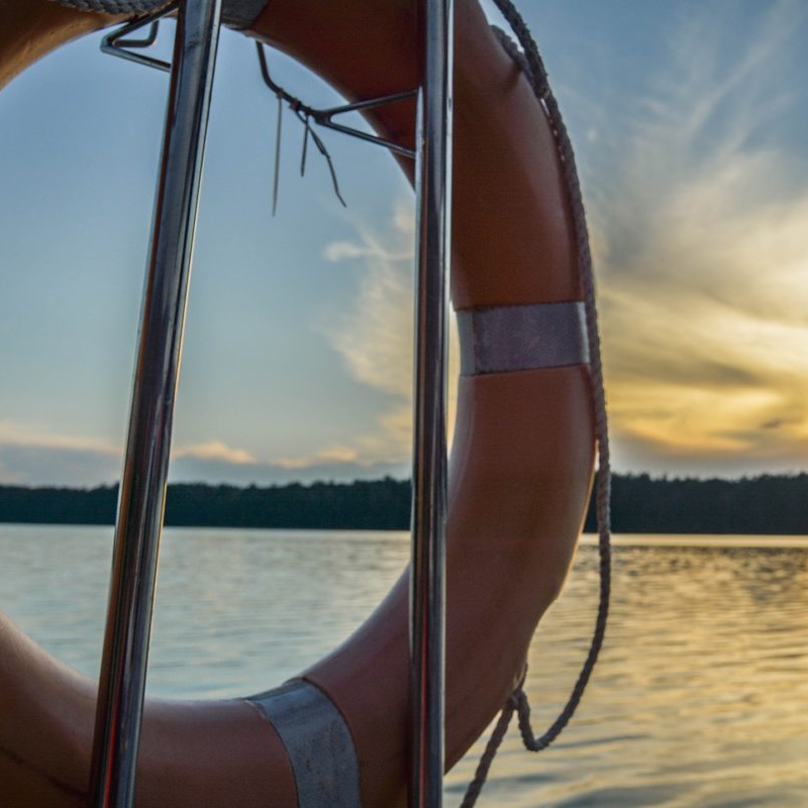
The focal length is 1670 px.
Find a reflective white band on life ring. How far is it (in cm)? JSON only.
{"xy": [522, 338], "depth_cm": 131.9}
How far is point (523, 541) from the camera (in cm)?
128.1
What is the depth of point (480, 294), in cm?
133.2
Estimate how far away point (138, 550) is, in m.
0.836
